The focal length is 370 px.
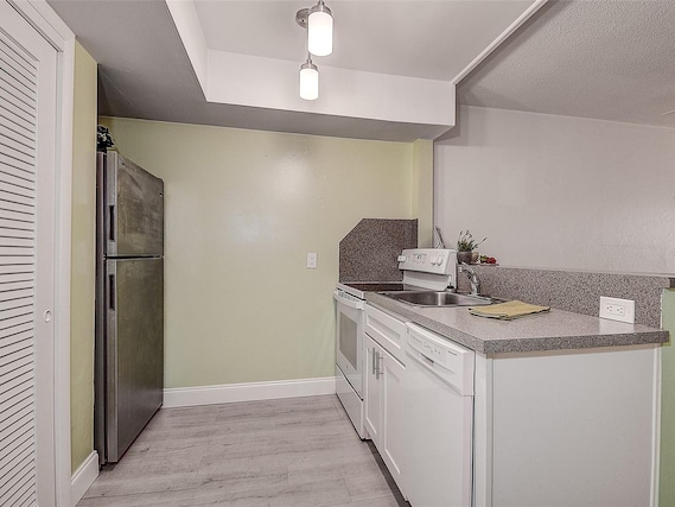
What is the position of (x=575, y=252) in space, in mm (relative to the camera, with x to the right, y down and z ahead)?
(2131, -10, 3268)

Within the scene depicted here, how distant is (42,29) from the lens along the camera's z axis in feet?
4.77

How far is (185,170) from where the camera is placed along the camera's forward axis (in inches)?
108

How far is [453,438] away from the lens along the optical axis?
1170 millimetres

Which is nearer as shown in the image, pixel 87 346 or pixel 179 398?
pixel 87 346

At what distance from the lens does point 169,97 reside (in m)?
2.30

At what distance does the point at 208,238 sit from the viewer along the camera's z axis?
9.12 ft

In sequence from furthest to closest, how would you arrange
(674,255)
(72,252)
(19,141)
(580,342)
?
(674,255), (72,252), (19,141), (580,342)

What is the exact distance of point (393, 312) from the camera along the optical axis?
71.0 inches

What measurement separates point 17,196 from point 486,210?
9.79ft

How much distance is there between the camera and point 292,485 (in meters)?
1.82

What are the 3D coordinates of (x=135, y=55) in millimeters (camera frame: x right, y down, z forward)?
(-969, -955, 1838)

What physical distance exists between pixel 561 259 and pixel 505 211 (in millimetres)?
681

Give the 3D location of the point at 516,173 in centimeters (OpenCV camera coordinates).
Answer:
(155, -69, 318)

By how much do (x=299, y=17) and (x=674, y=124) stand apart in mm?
3706

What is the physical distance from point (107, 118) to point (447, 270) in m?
2.53

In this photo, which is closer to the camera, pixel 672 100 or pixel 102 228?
pixel 102 228

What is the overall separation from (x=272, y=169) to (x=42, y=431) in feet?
6.61

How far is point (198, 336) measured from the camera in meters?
2.77

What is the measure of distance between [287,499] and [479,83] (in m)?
2.81

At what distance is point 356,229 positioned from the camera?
2969 mm

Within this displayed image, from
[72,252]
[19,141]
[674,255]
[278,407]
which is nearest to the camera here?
[19,141]
